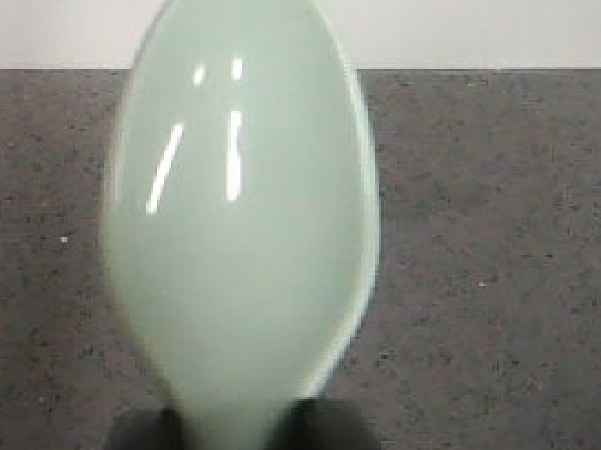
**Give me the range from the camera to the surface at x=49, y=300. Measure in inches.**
17.3 inches

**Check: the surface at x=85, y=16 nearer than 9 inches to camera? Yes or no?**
No

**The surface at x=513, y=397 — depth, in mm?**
458 millimeters

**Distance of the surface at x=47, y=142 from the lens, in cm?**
48.8 centimeters

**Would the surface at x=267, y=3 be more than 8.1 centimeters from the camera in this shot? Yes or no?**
Yes

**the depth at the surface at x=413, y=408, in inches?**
17.5 inches

